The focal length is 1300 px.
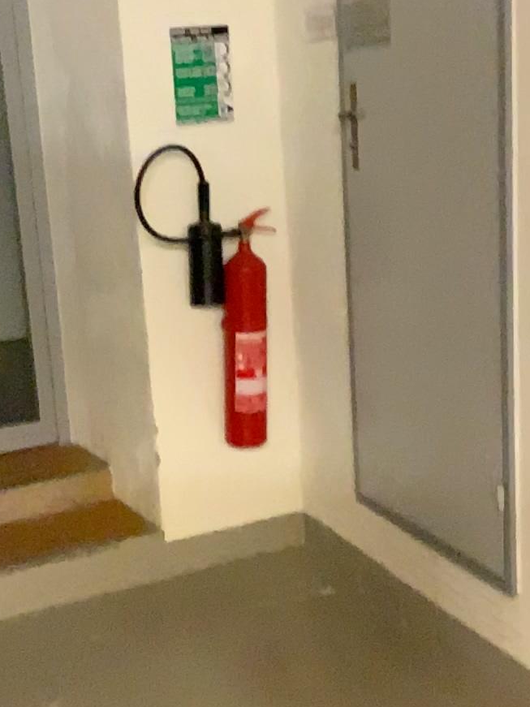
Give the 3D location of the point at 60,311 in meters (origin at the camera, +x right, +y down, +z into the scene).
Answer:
(-0.71, -0.15, 4.51)

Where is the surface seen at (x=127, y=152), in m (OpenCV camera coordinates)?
(-0.41, -0.60, 3.90)

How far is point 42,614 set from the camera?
154 inches

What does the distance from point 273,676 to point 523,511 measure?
88cm

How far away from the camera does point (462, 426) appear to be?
3259 millimetres

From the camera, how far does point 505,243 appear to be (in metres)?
2.95

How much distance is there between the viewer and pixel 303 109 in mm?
3975

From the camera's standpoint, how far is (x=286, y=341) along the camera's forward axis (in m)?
4.22

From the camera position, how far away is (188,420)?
162 inches

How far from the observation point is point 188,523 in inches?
165

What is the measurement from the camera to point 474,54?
2995 millimetres

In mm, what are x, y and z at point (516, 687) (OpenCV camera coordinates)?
(633, 843, 3293)

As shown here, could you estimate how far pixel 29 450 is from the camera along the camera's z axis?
15.3 feet
